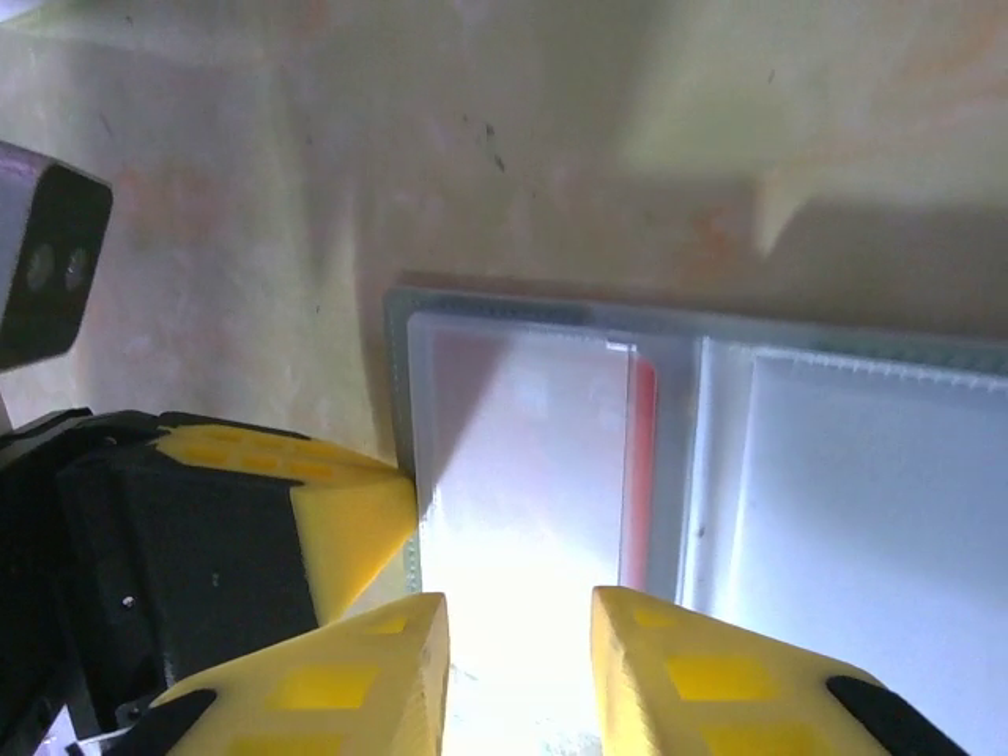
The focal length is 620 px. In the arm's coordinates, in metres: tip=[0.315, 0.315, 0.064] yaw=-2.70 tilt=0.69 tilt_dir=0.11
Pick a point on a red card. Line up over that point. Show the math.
Red card: pixel (638, 457)
Spot straight below the gripper: (640, 522)
Error right in the image ≈ 0.000 m
Error up in the image ≈ 0.013 m
Image right, in the arm's axes = (cos(yaw), sin(yaw)) = (cos(-2.70), sin(-2.70)) = (-0.904, -0.427)
Image up, in the arm's axes = (-sin(yaw), cos(yaw)) = (0.427, -0.904)
Move = error right · image right + error up · image up = 0.000 · (-0.904, -0.427) + 0.013 · (0.427, -0.904) = (0.006, -0.012) m
Target = tip + move = (0.315, 0.315) + (0.006, -0.012) = (0.321, 0.303) m
Distance to move = √(0.006² + (-0.012)²) = 0.013 m
Lined up before the move (within 0.02 m)? 0.013 < 0.02, so yes
